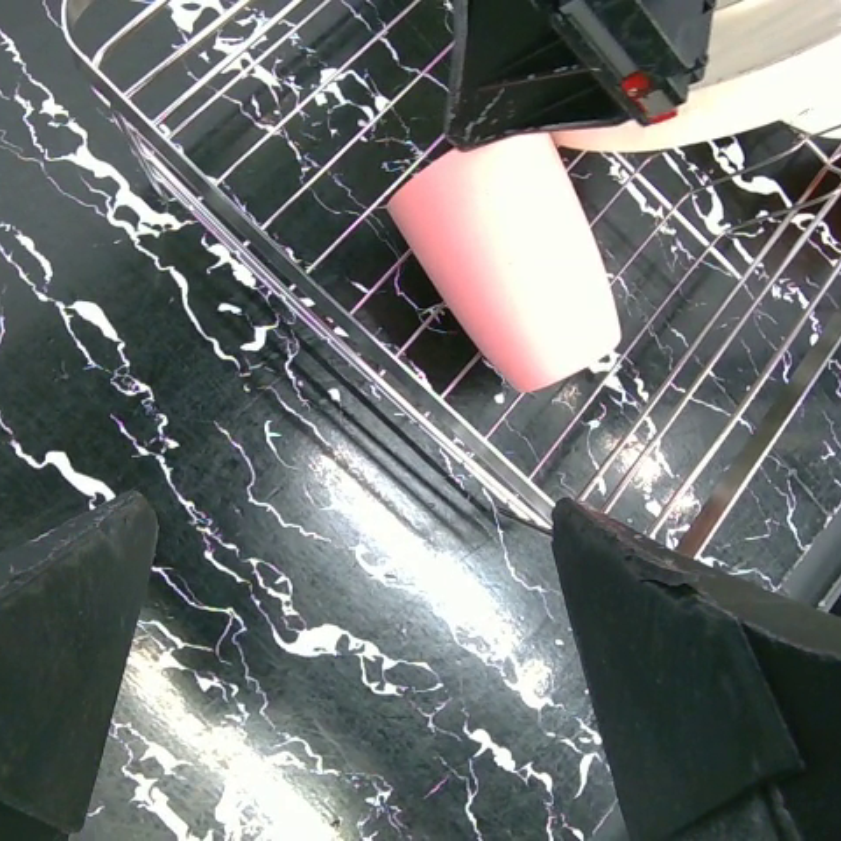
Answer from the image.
To pick up the pink tumbler at (489, 218), how wide is it across? Give it in inches. Leave out the unit. -> 2.7
What is the distance between the camera and the rack at (275, 114)? Give it in inches. Leave out the unit. -> 14.3
What's the overall length of the pink tumbler at (489, 218)? Give it in inches. Leave out the unit. -> 4.2
camera to the pink tumbler at (489, 218) distance pls
Give it in inches. Leave out the unit. -> 11.1
Find the distance between the pink tumbler at (489, 218) and the rack at (275, 114). Give it in inches. Leave out the unit. -> 6.0
